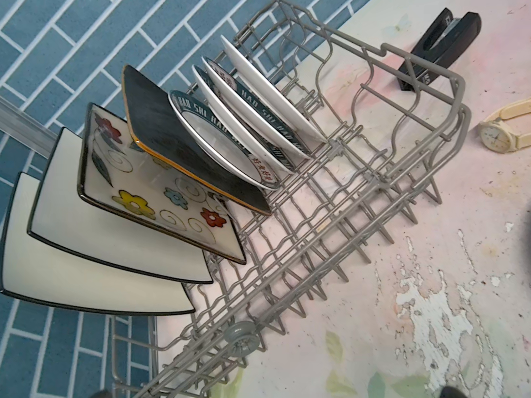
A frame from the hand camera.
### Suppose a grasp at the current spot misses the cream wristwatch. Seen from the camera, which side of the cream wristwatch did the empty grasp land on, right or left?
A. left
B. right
A

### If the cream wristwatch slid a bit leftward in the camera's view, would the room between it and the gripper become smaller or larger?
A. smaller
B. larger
A

